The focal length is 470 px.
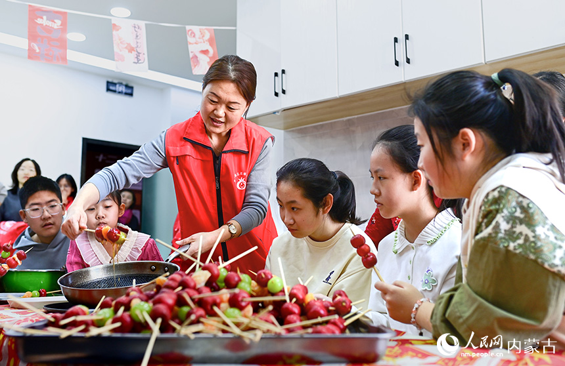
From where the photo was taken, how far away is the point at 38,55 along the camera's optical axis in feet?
11.1

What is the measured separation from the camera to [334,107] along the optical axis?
3066 mm

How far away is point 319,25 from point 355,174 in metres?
1.00

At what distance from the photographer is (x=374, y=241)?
226 centimetres

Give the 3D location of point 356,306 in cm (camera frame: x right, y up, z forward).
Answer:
(25, -42, 161)

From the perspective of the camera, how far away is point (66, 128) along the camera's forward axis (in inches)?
230

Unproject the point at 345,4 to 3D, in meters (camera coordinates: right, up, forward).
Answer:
(0.38, 1.08, 2.86)

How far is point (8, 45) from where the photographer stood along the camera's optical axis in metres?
5.07

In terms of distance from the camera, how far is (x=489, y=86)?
3.19 feet

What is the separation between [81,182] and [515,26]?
5.35m

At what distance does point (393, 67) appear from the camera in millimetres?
2596

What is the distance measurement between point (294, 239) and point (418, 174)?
71 centimetres

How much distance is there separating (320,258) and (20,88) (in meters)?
5.01

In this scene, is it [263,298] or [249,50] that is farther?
[249,50]

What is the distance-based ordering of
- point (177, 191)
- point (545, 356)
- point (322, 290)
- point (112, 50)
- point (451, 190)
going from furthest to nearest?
point (112, 50) → point (177, 191) → point (322, 290) → point (451, 190) → point (545, 356)

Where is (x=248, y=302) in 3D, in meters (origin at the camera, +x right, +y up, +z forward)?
(-0.06, -0.21, 0.82)

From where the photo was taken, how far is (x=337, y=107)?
3.07 m

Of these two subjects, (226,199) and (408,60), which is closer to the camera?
(226,199)

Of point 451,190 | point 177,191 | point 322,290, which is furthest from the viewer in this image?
point 177,191

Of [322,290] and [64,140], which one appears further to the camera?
[64,140]

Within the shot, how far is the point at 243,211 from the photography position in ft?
6.16

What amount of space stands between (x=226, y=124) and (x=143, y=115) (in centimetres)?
497

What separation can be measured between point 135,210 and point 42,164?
1642 millimetres
